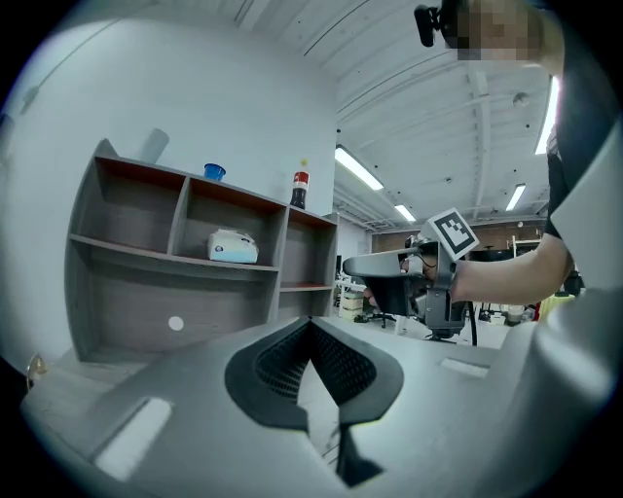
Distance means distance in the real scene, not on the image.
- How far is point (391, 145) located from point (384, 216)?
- 312.8 cm.
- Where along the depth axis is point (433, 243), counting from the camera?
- 15.6 cm.
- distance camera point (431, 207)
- 338.9 cm.
